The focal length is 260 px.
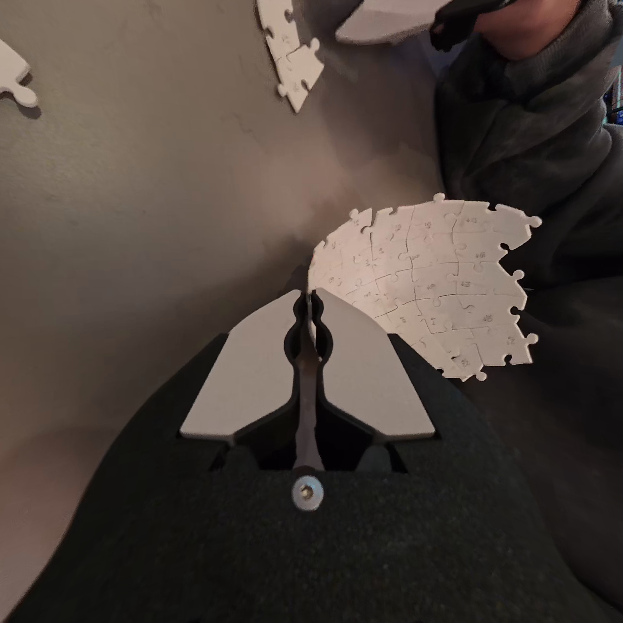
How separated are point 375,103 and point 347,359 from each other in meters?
0.228

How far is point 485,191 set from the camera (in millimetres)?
299

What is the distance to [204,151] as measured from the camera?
0.413 ft

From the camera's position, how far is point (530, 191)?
28.4 centimetres

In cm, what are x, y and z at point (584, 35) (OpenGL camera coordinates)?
(19.6, 19.9, -18.8)

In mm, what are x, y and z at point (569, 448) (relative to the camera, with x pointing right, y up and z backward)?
(217, -116, -220)

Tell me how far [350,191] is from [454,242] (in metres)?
0.083

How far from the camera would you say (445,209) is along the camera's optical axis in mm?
148

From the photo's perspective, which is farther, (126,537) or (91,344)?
(91,344)

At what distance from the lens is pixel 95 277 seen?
100 millimetres

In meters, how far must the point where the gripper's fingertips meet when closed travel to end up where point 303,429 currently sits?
0.089

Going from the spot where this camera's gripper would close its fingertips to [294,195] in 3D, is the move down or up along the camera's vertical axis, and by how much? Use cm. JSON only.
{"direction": "up", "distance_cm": 6.2}

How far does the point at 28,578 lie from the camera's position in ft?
0.293

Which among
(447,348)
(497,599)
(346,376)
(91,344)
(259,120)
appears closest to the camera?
(497,599)

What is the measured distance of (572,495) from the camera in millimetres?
210

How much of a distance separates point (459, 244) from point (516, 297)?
0.149ft

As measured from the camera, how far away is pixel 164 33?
11.4 cm

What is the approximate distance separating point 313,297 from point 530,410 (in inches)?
10.15

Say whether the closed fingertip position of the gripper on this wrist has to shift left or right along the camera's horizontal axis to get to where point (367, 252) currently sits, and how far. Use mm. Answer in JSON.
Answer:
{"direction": "right", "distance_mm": 37}

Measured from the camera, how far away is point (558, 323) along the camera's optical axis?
25.3cm

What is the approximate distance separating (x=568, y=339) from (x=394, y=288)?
0.195m

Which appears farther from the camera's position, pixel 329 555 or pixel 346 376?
pixel 346 376

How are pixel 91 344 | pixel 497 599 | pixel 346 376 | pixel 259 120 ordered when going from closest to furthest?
pixel 497 599 < pixel 346 376 < pixel 91 344 < pixel 259 120

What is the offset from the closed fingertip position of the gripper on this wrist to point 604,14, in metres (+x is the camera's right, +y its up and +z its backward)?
(0.207, 0.198, -0.040)

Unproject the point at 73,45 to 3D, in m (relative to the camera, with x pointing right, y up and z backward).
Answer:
(-0.087, 0.097, -0.095)

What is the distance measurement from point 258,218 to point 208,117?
0.051 meters

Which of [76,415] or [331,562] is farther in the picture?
[76,415]
